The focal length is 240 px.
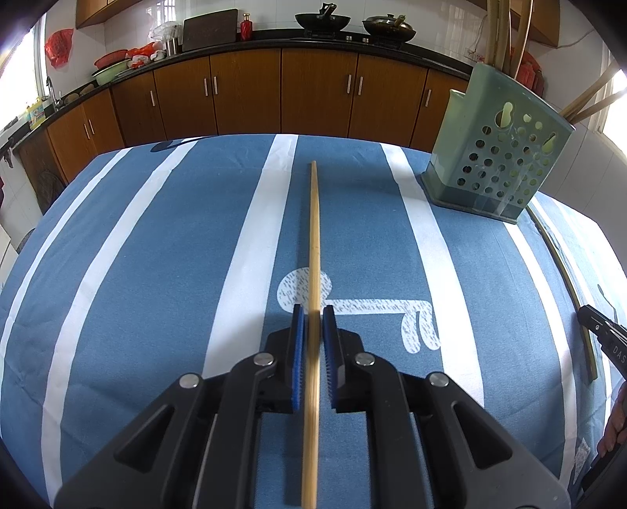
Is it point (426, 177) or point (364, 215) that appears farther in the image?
point (426, 177)

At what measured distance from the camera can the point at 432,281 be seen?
149 mm

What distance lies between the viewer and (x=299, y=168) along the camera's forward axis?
0.22 meters

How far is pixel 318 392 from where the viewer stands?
97mm

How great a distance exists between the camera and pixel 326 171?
0.22 m

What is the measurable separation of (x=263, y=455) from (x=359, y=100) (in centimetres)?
134.4

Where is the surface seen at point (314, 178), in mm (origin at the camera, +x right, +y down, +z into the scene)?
(1, -69, 207)

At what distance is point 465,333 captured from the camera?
0.410 ft

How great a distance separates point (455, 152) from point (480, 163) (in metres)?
0.03

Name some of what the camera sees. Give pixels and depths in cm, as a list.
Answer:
- chopstick (314, 243): 15.4 cm
- blue striped cloth (156, 255): 14.8 cm

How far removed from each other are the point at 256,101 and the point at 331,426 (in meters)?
1.35

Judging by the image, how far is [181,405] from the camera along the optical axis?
0.05 metres

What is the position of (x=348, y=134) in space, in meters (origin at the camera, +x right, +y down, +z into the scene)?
(0.199, -0.675, 1.212)

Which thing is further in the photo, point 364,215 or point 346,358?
point 364,215

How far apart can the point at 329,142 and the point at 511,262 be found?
9.34 inches

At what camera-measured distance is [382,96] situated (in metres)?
1.01

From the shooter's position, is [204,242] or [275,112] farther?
[275,112]

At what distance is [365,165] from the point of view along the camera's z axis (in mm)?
236
